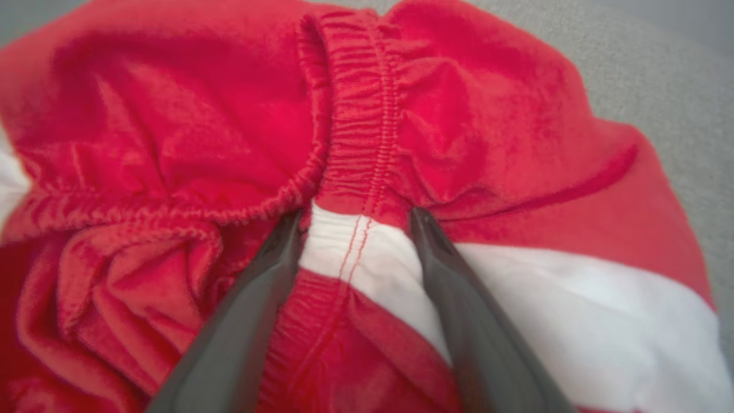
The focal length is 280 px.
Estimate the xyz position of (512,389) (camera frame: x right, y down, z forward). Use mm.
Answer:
(28, 37, 53)

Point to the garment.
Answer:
[459,114]

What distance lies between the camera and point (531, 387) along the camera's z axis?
5.1 cm

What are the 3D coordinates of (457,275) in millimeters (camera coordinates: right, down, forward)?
(24, 20, 72)

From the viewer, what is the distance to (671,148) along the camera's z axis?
101mm

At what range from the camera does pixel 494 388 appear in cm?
5.4

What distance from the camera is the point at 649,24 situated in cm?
13.6

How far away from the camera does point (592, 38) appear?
0.424 ft

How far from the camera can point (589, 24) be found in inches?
5.28

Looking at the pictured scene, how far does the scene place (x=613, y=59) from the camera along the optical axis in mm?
122

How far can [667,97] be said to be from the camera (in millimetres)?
112
